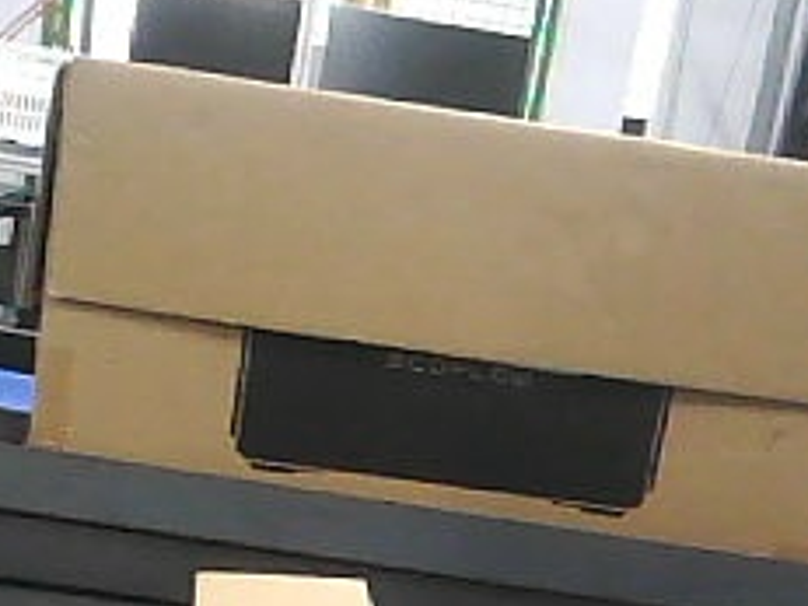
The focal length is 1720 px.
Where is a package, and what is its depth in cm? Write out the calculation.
Location: (445, 310)
Edges: (429, 502), (485, 117)
Apparent span = sqrt((485 - 429)^2 + (502 - 117)^2) = 389 px
Physical span: about 21.6 cm
Distance from the camera = focal length * physical span / apparent span = 1720 * 21.6 / 389 = 95.5 cm
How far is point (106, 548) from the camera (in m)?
0.971
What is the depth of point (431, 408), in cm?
98.0
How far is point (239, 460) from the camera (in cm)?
98.3
